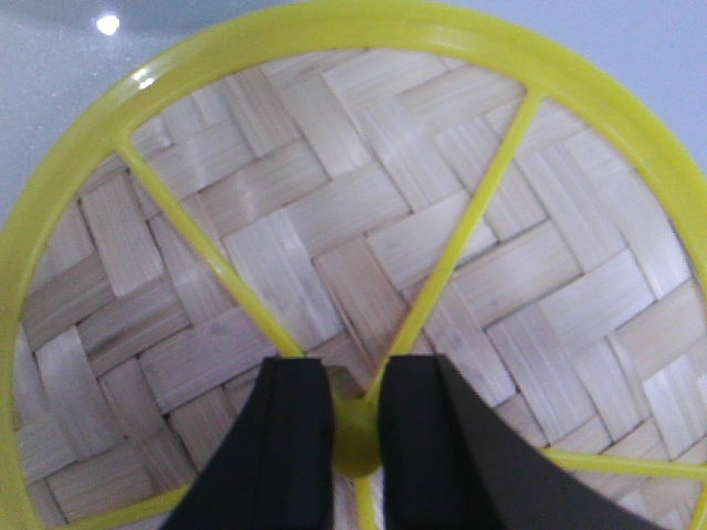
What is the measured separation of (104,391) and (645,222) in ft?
0.481

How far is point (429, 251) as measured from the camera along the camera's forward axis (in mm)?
134

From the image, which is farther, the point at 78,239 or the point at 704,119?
the point at 704,119

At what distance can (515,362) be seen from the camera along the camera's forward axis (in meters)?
0.134

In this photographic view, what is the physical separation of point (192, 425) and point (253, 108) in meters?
0.082

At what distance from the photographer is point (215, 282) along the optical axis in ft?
0.443

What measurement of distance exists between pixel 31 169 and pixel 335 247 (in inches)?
4.15

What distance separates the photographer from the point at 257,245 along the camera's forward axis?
135mm

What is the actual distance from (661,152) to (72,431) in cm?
17.2

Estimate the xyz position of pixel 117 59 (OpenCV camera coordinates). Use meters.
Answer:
(-0.072, -0.060, 0.169)

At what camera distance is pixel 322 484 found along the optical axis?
0.079 m

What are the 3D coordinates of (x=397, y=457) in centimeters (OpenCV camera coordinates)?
(0.7, 3.2, 8.6)

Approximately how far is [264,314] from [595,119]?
0.327 ft

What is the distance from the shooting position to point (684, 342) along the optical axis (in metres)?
0.143

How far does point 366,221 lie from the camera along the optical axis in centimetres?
13.5

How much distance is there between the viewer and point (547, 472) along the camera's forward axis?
0.075m

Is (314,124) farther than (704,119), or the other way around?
(704,119)

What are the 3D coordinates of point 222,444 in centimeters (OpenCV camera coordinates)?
(-2.0, 3.0, 8.5)

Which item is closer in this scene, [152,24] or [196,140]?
[196,140]

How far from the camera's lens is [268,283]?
13.4cm
